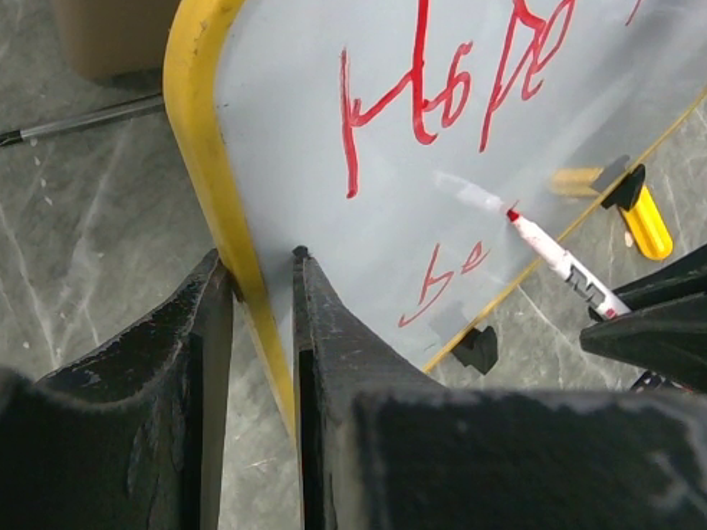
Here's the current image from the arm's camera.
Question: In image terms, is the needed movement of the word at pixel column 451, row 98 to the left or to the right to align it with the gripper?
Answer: left

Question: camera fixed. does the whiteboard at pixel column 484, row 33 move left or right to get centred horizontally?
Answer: left

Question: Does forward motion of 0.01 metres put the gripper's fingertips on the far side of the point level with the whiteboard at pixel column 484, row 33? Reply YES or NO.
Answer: NO

